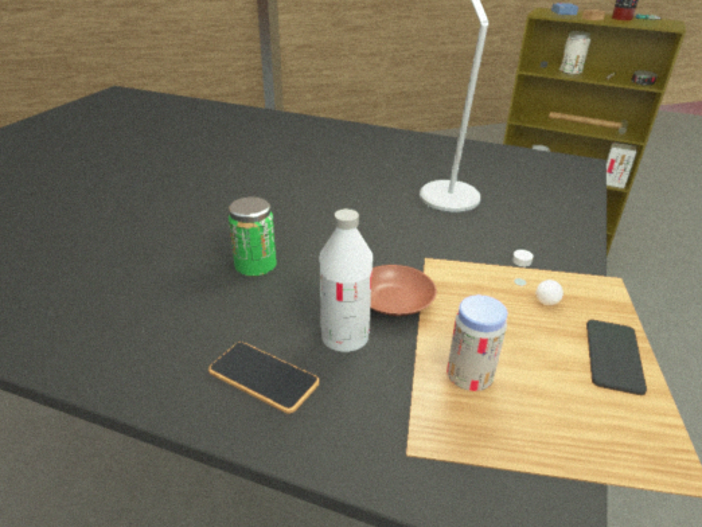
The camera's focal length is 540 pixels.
### For this photo, is the jar @ (252, 237) or the phone @ (615, 358) closer to the camera?
phone

### farther from camera: the spot at pixel (199, 254) than the ball @ (549, 292)? Reply YES or NO.
YES.

### Pick the nearer of the spot at pixel (433, 196) and the spot at pixel (160, 495).
spot at pixel (433, 196)

### how much deeper in the frame is the spot at pixel (382, 239) than the spot at pixel (638, 362)
Measure in cm. Digits only.
28

### Depth reading at the spot at pixel (171, 190)? Measure in cm. Digits only.
118

### What is the depth value of the spot at pixel (18, 284)? Measure in cm. Digits only.
88

